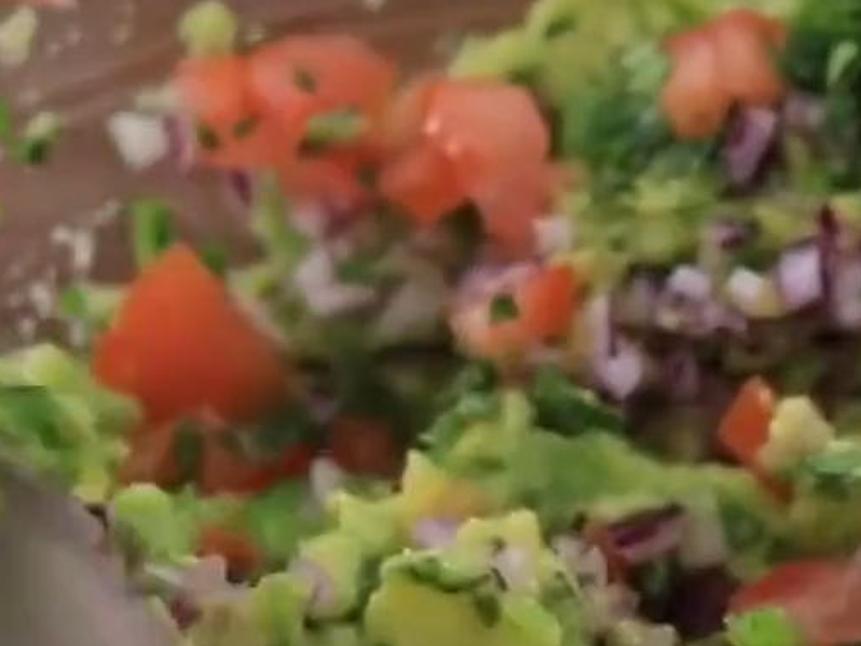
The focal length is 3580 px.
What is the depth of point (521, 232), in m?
0.310
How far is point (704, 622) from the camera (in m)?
0.286
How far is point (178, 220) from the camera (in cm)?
32.0
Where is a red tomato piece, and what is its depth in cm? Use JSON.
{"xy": [190, 346], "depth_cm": 30.8}
